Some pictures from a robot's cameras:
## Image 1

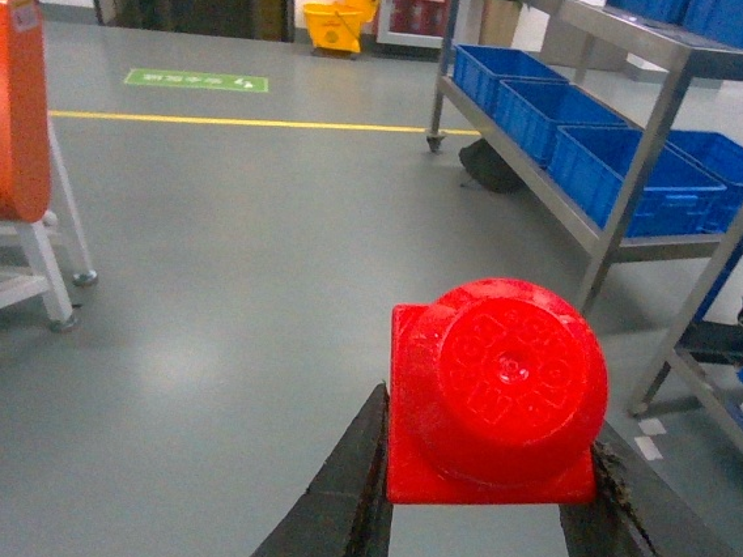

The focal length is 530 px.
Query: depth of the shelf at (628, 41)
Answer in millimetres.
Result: 1302 mm
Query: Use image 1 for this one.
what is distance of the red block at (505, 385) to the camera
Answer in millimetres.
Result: 68 mm
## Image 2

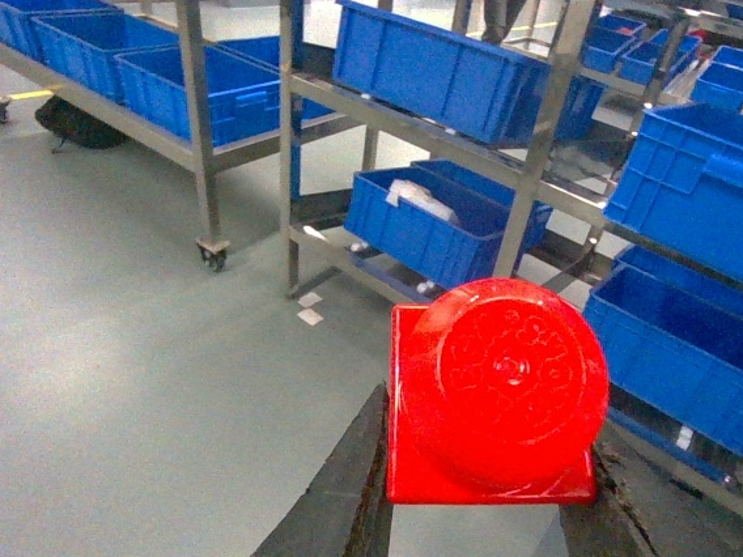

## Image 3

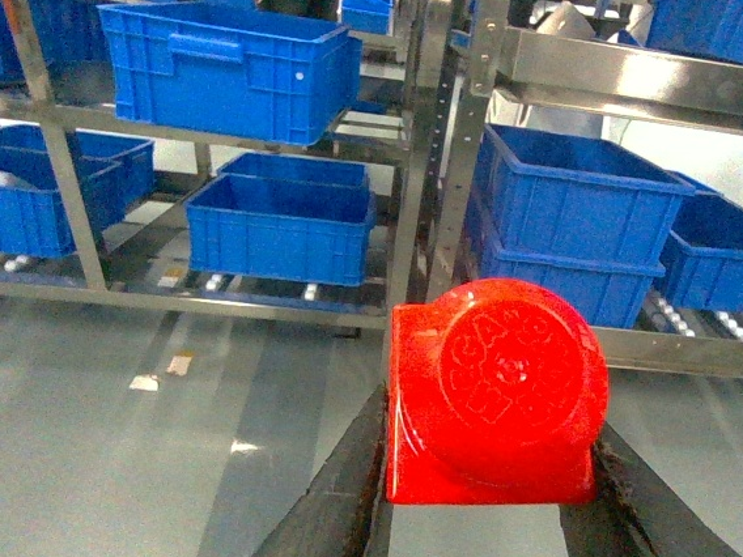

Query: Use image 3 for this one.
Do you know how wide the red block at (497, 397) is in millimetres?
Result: 33 mm
